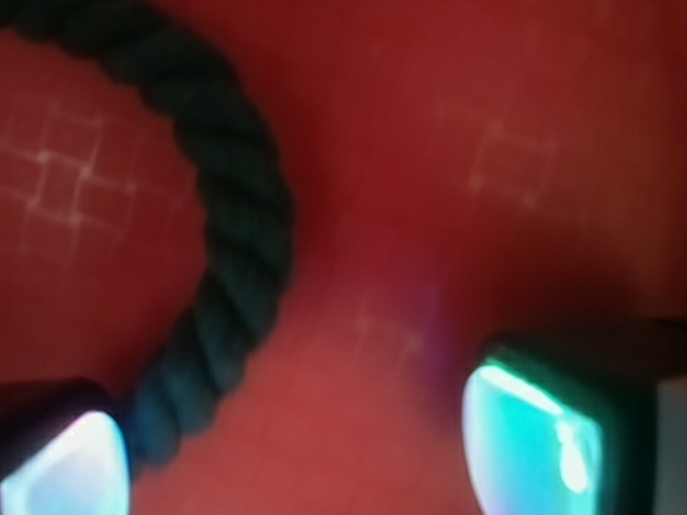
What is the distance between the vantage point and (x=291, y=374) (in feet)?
0.307

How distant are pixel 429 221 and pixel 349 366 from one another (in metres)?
0.033

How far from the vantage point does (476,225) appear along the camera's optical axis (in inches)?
3.59

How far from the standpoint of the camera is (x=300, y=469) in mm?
97

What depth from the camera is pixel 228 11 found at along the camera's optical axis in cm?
8.3

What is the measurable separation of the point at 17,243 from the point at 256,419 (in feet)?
0.198

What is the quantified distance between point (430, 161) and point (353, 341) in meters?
0.038

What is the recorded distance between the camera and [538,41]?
86 mm

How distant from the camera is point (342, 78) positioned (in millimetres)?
86

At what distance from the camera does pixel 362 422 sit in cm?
9.6

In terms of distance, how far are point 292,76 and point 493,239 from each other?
0.050m

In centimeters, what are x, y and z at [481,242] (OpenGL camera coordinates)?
(2.7, 0.3, -9.2)

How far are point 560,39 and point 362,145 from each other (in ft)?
0.139

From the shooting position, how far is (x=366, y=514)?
99 mm

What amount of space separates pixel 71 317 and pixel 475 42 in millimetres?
95

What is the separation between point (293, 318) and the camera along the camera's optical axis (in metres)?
0.091

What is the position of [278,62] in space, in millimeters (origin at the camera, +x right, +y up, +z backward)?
(-12, 37, -85)

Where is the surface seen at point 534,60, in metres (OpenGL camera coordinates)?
(0.036, 0.037, -0.087)
